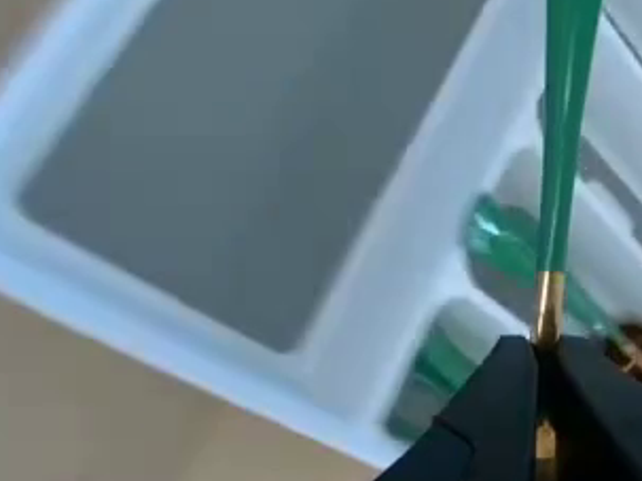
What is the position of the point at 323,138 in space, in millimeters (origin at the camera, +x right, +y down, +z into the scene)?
(2, -35, 242)

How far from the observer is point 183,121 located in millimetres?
219

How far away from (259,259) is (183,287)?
1.00 inches

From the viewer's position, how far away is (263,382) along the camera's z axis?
7.48 inches

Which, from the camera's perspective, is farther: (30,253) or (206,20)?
(206,20)

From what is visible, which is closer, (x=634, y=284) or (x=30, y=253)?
(x=30, y=253)

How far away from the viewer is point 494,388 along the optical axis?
0.082 m

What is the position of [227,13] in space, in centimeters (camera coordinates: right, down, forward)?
(-2.8, -7.1, 22.5)

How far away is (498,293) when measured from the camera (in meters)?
0.235

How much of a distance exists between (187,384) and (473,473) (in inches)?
6.86

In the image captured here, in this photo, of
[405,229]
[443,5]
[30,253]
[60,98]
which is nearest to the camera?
[30,253]

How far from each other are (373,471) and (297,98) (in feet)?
0.459

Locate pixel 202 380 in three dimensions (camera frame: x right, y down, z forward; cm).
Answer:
(-3.0, 3.6, 18.6)

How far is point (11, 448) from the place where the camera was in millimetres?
204

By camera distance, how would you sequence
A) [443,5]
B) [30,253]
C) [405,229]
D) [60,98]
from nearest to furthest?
1. [30,253]
2. [60,98]
3. [405,229]
4. [443,5]

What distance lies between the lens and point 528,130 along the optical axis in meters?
0.235

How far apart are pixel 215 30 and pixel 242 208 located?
5.5cm

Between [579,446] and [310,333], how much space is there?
15.0 cm

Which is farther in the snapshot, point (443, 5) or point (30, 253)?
point (443, 5)

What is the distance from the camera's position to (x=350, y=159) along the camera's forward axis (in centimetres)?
24.8

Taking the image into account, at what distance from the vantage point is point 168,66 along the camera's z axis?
0.216m

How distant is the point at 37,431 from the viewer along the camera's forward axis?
20.6cm
